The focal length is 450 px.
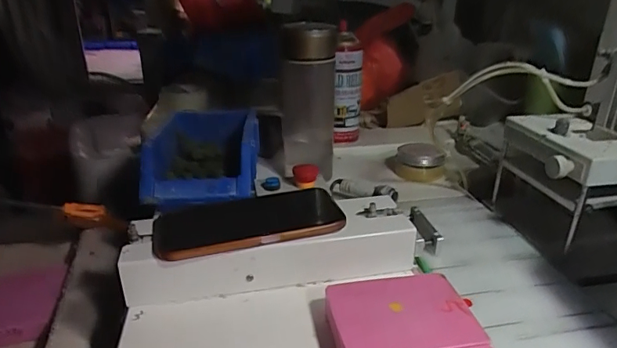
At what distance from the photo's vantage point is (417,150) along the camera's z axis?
2.041ft

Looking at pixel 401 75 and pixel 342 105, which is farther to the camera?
pixel 401 75

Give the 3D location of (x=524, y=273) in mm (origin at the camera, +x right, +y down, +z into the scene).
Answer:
(191, 87, 393)

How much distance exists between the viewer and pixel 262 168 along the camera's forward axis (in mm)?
649

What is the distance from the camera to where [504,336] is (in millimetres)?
328

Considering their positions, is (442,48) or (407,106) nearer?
(407,106)

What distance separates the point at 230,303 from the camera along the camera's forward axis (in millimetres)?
378

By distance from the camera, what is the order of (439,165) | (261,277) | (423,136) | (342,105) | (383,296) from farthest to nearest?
(423,136) > (342,105) > (439,165) > (261,277) > (383,296)

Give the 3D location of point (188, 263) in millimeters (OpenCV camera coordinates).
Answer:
(-99, 74, 367)

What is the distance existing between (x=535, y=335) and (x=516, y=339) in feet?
0.051

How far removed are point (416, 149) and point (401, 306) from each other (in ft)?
1.078

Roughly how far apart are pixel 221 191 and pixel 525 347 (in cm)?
32.4

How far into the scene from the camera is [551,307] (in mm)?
354

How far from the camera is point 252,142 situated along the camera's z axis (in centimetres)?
51.8

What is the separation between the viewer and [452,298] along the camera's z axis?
1.124 ft

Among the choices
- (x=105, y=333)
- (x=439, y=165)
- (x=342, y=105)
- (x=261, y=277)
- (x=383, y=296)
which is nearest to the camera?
(x=383, y=296)

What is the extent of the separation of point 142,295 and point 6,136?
1.079 metres

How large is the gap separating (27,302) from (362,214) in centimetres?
41.1

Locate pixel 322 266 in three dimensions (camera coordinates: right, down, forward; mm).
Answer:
(13, 82, 394)

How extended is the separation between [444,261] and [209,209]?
0.235 metres

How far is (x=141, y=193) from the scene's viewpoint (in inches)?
19.70

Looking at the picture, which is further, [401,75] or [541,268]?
[401,75]

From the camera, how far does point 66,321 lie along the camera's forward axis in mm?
450
